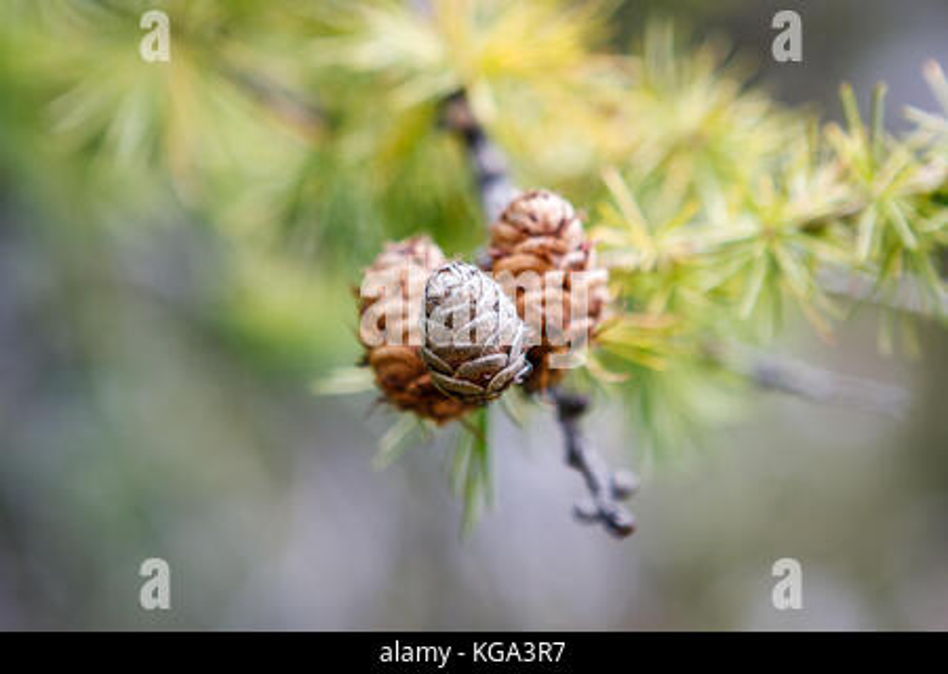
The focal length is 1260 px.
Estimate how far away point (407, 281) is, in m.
0.210
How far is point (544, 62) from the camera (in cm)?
27.8
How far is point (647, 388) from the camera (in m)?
0.281
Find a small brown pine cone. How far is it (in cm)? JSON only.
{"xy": [559, 274], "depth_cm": 20.8}
